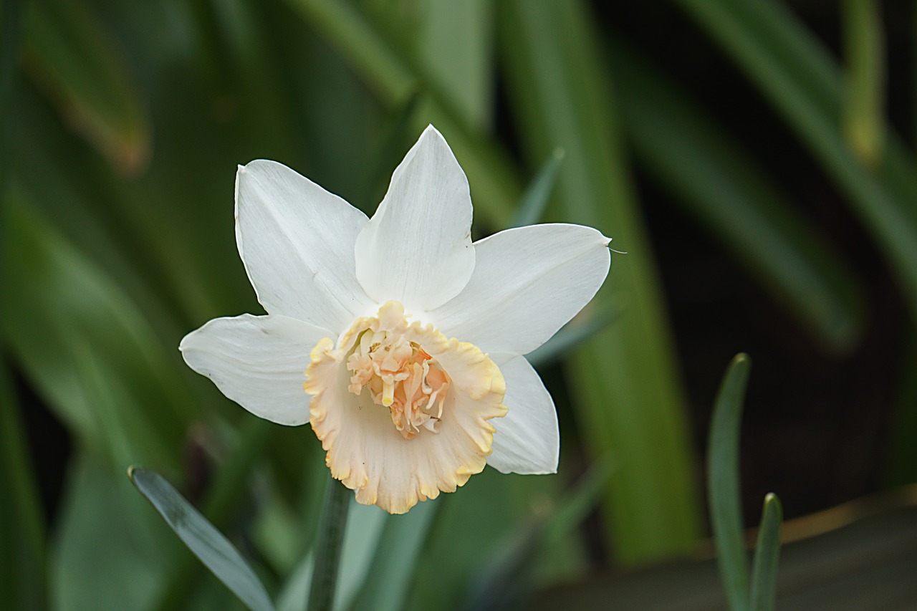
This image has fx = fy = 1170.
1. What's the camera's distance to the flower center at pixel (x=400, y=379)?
243 millimetres
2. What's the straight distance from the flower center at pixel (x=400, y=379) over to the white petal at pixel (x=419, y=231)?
32 millimetres
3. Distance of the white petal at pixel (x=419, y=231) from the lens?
245 millimetres
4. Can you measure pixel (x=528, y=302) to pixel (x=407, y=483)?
46 millimetres
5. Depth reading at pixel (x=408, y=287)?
252 millimetres
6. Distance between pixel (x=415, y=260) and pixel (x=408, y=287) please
7 millimetres
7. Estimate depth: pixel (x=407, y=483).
248 millimetres
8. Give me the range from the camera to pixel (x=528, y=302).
249 millimetres
